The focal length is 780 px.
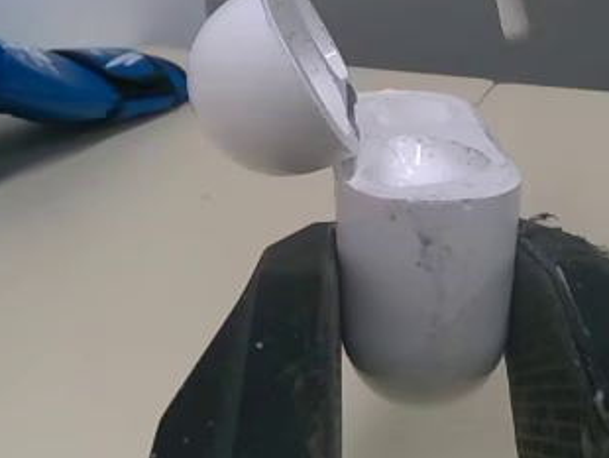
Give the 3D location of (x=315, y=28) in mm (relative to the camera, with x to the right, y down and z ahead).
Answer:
(1, -25, 95)

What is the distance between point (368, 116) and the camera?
0.309 feet

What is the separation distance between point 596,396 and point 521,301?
22 millimetres

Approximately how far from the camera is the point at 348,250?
0.086 meters

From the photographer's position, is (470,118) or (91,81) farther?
(91,81)

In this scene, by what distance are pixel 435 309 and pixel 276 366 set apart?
2.1cm

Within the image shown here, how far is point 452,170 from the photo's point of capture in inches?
3.25

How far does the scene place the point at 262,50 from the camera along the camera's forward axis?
86 mm

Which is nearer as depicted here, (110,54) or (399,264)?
(399,264)

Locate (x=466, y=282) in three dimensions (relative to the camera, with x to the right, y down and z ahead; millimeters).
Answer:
(17, 6, 81)

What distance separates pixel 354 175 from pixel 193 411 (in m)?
0.031

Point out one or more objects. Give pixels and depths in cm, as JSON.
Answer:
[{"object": "lid", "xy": [268, 75], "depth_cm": 8.6}]

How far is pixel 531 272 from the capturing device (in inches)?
3.19

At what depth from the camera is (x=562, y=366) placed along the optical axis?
6.9 cm

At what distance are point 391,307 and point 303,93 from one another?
0.083ft

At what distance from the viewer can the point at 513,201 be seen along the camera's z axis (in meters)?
0.081

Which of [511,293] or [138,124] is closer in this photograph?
[511,293]

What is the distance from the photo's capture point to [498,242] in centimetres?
8.1
